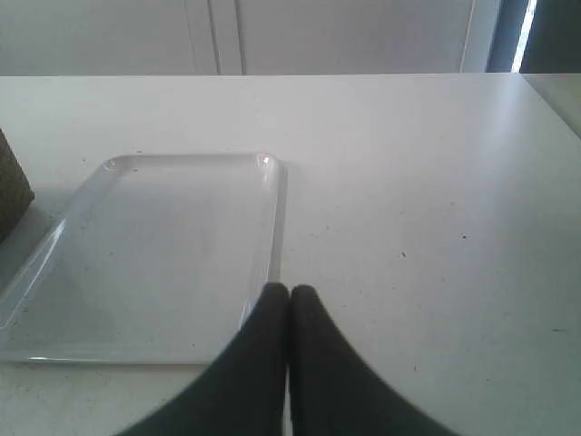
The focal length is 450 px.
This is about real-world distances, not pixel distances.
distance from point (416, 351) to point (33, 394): 23.9 centimetres.
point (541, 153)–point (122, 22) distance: 68.9 centimetres.
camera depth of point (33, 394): 27.7 centimetres.
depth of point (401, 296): 32.5 centimetres.
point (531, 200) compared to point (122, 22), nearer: Point (531, 200).
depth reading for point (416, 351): 28.6 centimetres.
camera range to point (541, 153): 47.5 centimetres.
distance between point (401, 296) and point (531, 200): 17.7 centimetres.
